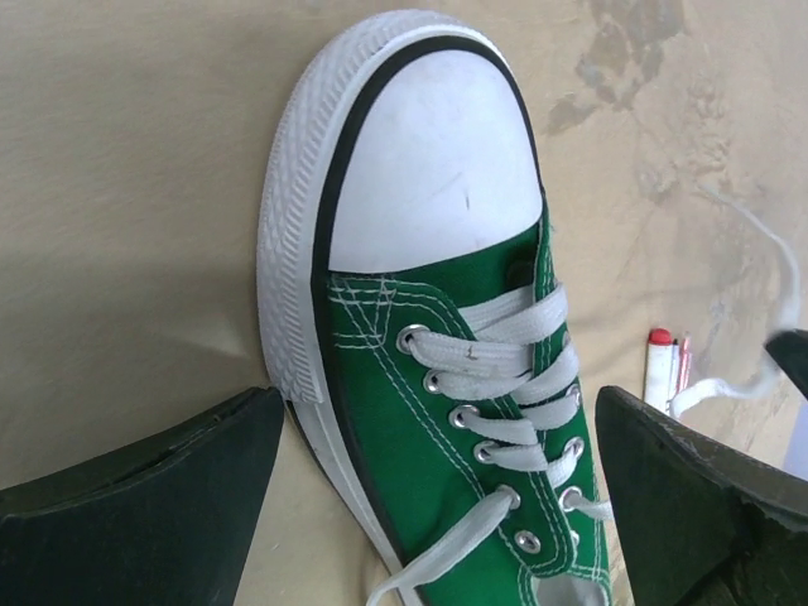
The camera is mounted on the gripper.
[request] For the slowest grab of the metal eyelet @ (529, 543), should the gripper parked at the left or right edge of the picture be used?
[reply] left
[request] Rotate the picture 90 degrees clockwise: which edge, bottom or top, is the metal eyelet now closer to?
[reply] bottom
